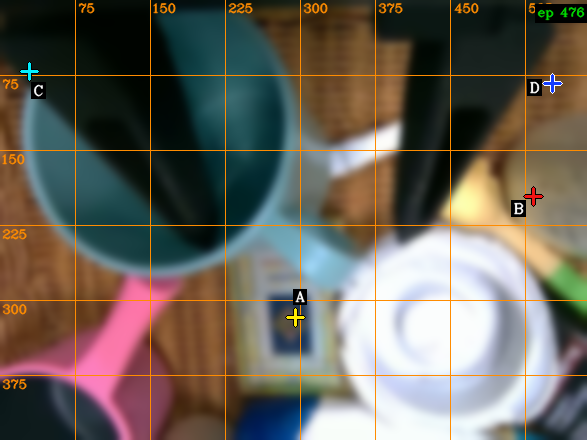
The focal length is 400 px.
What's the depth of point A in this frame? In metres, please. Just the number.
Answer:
0.210
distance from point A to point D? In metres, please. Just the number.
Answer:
0.180
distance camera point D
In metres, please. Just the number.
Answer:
0.188
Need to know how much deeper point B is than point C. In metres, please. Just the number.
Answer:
0.085
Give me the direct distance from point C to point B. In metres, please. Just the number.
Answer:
0.173
